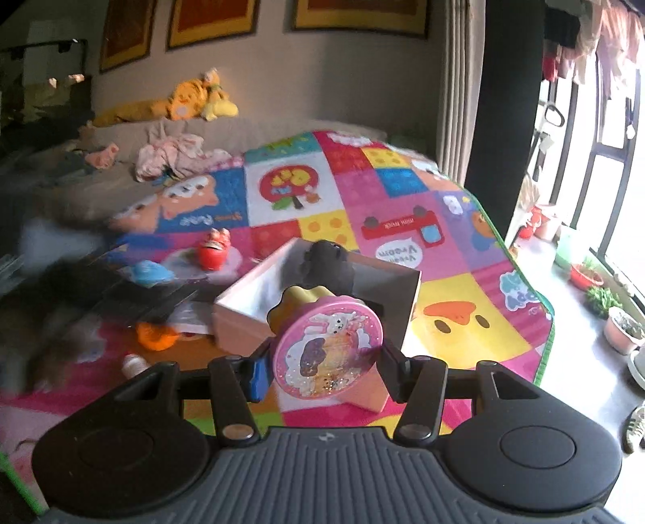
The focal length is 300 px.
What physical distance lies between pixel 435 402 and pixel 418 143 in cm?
121.2

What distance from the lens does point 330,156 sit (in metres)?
0.68

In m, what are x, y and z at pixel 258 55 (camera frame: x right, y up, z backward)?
(-0.373, 1.181, -1.294)

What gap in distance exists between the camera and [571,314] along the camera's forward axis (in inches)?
55.42

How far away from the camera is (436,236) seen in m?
0.57

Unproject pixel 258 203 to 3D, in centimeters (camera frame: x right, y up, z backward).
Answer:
(-14.4, 14.4, -61.1)

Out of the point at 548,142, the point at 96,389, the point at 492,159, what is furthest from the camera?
the point at 548,142

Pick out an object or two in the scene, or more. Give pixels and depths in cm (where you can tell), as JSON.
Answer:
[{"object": "round pink glitter toy", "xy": [329, 351], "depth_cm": 11.8}, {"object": "colourful play mat", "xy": [464, 323], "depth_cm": 42.5}, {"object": "sofa", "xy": [262, 130], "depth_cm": 128.8}, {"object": "black plush", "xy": [327, 264], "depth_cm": 38.6}, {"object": "red toy", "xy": [214, 254], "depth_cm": 45.6}, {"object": "blue toy", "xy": [151, 274]}]

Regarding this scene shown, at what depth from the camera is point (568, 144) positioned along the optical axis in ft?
7.73

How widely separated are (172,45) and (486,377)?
2213 millimetres

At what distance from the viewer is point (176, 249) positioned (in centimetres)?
51.7

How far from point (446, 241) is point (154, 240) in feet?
1.89

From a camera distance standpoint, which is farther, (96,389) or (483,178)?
(483,178)

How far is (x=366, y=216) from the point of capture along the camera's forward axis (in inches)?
23.27

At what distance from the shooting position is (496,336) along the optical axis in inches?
16.00

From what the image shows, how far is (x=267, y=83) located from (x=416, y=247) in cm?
134.0

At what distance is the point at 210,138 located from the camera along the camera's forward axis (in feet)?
4.36

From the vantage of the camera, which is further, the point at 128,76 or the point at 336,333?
the point at 128,76
